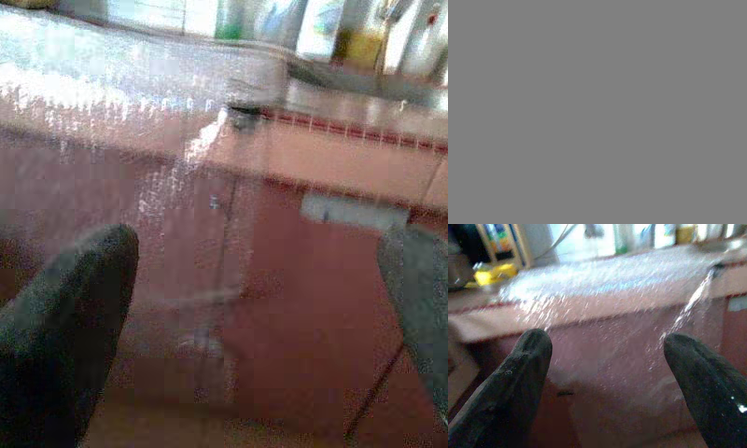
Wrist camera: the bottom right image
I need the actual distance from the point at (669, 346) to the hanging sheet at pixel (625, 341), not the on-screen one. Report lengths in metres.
0.372
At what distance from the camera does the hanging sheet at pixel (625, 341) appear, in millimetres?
470
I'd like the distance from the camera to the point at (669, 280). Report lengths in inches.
15.5
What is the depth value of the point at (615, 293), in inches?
15.6
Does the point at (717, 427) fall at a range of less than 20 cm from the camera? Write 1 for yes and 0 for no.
1
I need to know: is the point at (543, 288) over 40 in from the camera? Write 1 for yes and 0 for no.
0
